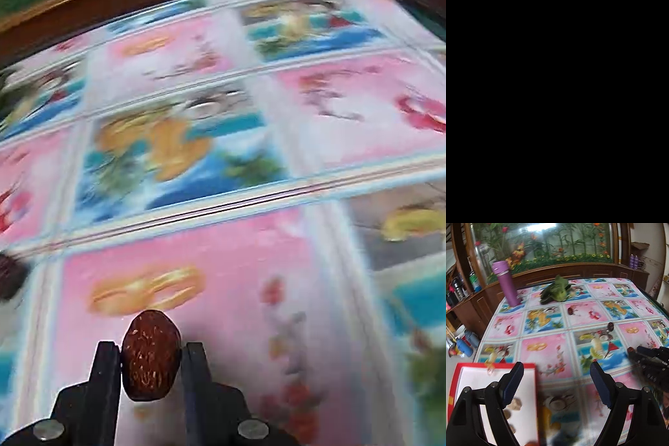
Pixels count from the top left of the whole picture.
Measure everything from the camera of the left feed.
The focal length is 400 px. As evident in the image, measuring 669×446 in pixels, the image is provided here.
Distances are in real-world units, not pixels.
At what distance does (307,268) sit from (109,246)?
0.101 meters

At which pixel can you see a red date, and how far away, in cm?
(149, 358), 11.3 cm

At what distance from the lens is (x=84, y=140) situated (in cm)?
28.2

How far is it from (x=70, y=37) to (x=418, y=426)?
54.4 cm

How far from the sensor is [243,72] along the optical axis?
30.5 centimetres

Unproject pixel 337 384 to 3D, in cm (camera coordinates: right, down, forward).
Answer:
(4.3, 5.7, 13.3)

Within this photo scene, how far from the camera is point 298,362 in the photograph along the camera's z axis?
0.465 ft

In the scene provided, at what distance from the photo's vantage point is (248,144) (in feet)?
0.785

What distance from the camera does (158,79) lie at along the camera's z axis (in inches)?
13.01

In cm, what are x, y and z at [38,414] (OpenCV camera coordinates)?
(-7.5, 8.1, 14.0)

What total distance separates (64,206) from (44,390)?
120 millimetres

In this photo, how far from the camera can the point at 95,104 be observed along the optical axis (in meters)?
0.324

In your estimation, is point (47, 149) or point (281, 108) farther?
point (47, 149)

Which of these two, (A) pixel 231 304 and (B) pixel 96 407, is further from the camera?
(A) pixel 231 304

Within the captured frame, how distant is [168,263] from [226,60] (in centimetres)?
21.8

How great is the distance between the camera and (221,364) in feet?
0.481

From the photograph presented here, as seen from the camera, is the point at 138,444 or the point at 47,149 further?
the point at 47,149

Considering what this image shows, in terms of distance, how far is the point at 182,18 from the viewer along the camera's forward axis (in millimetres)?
397
